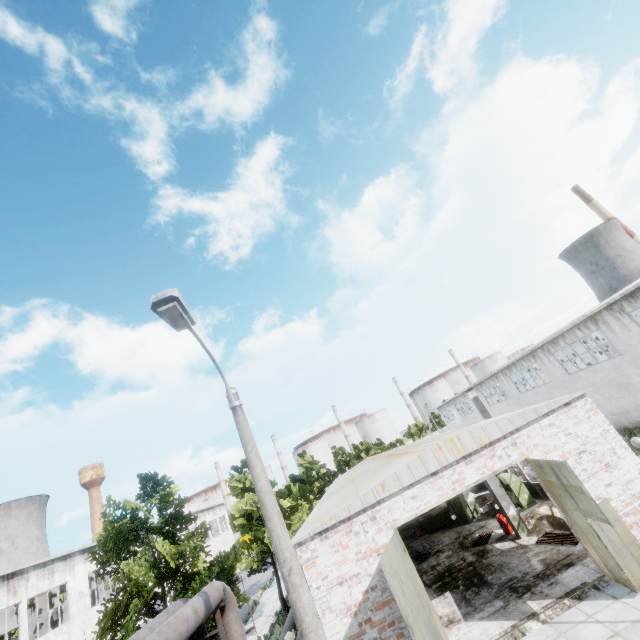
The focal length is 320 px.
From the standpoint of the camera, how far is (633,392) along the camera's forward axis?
21578mm

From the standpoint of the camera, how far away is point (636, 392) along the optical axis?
21375 millimetres

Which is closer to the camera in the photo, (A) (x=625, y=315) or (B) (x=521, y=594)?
(B) (x=521, y=594)

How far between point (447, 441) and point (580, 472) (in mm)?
4742

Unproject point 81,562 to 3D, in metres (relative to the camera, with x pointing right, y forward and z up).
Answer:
(-20.40, 27.38, -20.75)

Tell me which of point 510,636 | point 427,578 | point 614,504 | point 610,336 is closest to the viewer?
point 510,636

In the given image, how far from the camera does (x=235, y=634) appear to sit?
8984 mm

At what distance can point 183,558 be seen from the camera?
11.2 meters

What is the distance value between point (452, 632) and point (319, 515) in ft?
20.0

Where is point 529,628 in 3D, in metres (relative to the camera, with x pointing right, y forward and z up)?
(6.50, 9.93, -9.57)

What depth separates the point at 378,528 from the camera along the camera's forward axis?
450 inches

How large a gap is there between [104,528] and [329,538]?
736 centimetres

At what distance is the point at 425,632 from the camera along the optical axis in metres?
8.97

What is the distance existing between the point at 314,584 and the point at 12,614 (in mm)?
50773

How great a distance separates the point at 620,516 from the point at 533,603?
166 inches

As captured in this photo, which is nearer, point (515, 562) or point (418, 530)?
point (515, 562)

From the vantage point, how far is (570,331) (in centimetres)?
2430

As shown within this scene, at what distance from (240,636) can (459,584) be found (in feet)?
33.8

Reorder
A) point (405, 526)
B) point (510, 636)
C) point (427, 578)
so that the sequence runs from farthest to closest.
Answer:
1. point (405, 526)
2. point (427, 578)
3. point (510, 636)

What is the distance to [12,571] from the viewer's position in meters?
21.8

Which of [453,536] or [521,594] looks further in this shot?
[453,536]

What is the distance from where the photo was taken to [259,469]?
6.30 m

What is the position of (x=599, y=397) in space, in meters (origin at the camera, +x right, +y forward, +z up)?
(21.28, 24.36, -5.90)
